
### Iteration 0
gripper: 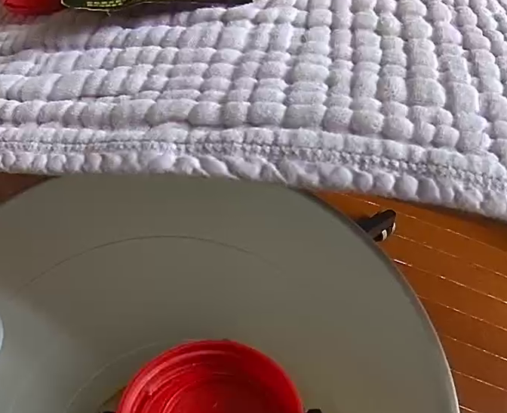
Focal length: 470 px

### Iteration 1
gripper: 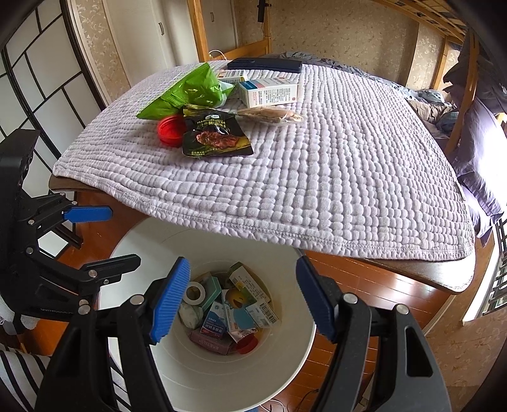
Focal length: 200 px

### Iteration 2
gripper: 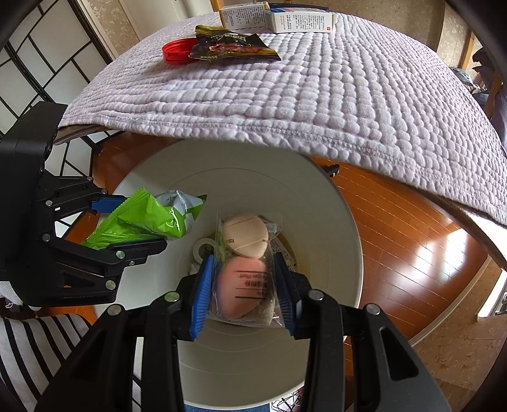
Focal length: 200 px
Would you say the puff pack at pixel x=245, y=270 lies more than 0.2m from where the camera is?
nope
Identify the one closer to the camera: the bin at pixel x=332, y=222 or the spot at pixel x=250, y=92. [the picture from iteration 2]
The spot at pixel x=250, y=92, by the look of it.
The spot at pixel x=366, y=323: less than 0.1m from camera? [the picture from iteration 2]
yep
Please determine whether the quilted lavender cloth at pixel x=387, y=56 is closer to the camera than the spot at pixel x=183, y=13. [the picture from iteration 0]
yep
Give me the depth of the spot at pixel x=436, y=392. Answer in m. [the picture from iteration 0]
I'd say 0.154m.
